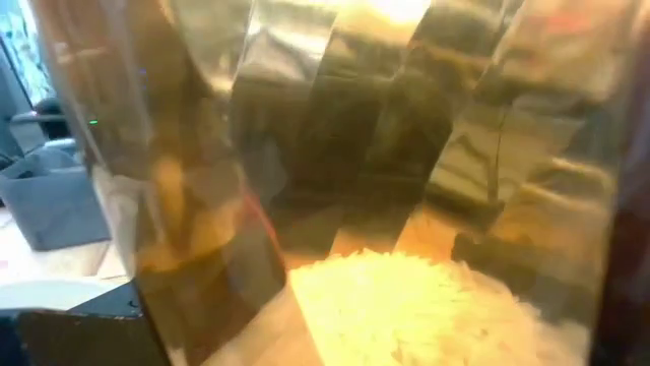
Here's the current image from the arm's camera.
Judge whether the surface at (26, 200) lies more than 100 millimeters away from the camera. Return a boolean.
True

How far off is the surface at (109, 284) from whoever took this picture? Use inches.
About 7.4 inches.

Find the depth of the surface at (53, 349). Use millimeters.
About 40 millimeters.

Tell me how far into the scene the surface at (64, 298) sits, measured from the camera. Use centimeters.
About 18.3 centimeters.

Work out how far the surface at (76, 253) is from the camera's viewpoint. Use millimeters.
About 333 millimeters.

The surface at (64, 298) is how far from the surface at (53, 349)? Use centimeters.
About 18.6 centimeters.

